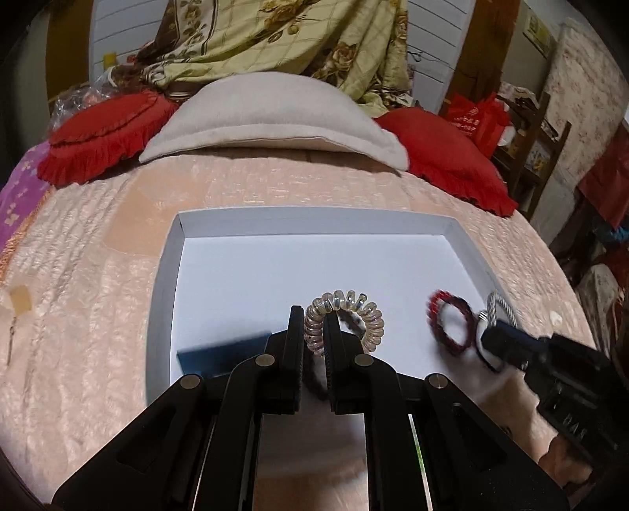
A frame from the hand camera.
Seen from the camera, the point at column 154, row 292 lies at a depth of 14 cm.
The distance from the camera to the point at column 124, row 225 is 20 cm.
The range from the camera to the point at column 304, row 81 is 35 cm.
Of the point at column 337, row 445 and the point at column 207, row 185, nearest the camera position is the point at column 337, row 445.
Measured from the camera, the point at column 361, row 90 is 77 cm away.
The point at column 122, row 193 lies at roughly 23 cm from the camera.
